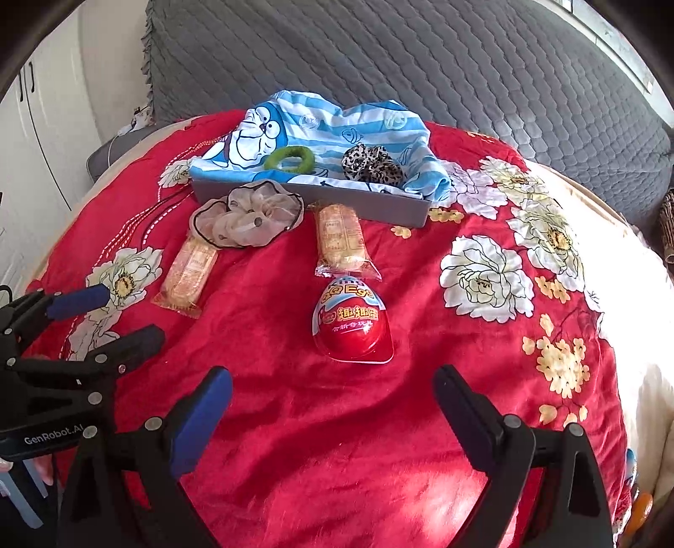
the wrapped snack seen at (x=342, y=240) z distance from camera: 22.0 centimetres.
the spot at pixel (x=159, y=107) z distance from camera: 54.3 centimetres.
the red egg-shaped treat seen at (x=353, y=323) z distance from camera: 16.2 centimetres.
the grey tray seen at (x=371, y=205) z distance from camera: 26.1 centimetres.
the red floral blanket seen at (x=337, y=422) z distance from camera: 15.4 centimetres.
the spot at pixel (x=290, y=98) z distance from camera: 35.4 centimetres.
